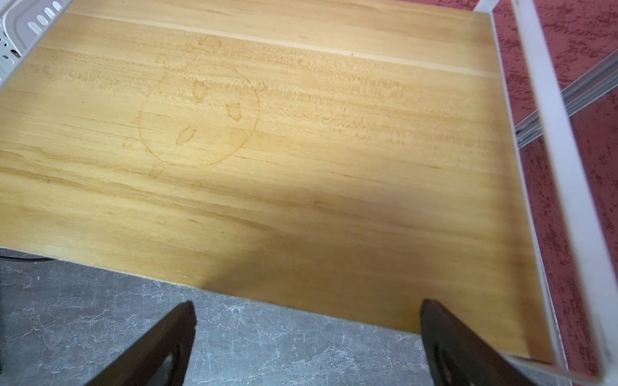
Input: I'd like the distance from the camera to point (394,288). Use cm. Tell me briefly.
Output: Approximately 10.6 cm.
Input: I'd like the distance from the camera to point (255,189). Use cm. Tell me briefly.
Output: Approximately 11.8 cm.
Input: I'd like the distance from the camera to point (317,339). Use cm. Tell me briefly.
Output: Approximately 39.6 cm.
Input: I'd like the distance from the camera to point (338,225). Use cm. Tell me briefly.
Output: Approximately 11.4 cm.
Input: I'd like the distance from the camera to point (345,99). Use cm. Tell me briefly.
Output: Approximately 13.8 cm.
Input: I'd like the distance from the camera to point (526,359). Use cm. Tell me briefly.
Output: Approximately 9.9 cm.
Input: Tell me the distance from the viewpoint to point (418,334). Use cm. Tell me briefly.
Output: Close to 10.2 cm.
